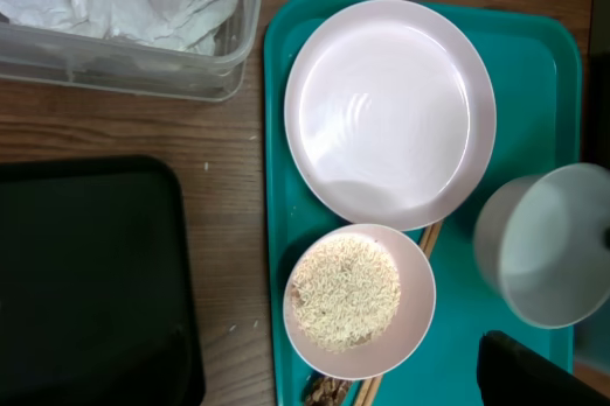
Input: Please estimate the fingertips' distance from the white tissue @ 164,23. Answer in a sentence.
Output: The separation between the fingertips and the white tissue @ 164,23 measures 0.243 meters.
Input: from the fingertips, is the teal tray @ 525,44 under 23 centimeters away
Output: No
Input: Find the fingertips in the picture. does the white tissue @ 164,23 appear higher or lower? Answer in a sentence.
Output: The white tissue @ 164,23 is higher in the picture.
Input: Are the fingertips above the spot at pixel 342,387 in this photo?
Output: Yes.
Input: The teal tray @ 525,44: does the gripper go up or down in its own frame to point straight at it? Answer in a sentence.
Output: For pointing at the teal tray @ 525,44, the required vertical shift in the end effector's frame is up.
